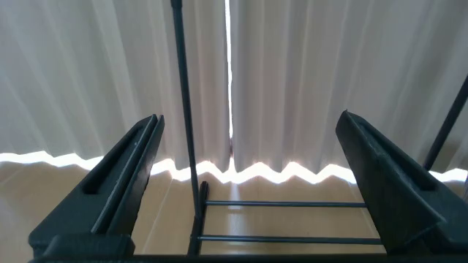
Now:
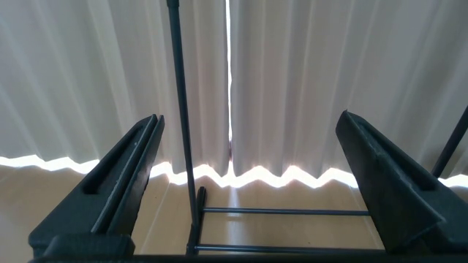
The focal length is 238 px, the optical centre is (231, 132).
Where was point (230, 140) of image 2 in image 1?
[231, 138]
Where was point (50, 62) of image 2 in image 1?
[59, 62]
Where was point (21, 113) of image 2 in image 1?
[30, 111]
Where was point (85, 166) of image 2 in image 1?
[91, 163]
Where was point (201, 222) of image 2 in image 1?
[204, 214]
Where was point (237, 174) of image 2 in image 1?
[238, 170]
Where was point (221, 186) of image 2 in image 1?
[223, 182]
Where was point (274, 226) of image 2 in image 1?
[274, 219]
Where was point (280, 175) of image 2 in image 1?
[280, 171]
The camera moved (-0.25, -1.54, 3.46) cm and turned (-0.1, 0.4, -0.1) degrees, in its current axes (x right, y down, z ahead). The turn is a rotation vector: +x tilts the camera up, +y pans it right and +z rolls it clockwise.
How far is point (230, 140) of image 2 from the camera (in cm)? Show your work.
Match in image 1: (231, 138)
Lens distortion: small
Corrected for the turn = (231, 138) rotated by (0.1, -0.4, 0.1) degrees = (229, 138)
Disparity in y = 138 - 140 = -2 px, too small to triangulate
Estimated depth ≈ 100.7 cm
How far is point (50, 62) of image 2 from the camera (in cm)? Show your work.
Match in image 1: (59, 62)
Lens distortion: small
Corrected for the turn = (59, 62) rotated by (0.1, -0.4, 0.1) degrees = (56, 61)
Disparity in x = 56 - 50 = 6 px, too small to triangulate
Estimated depth ≈ 90.7 cm
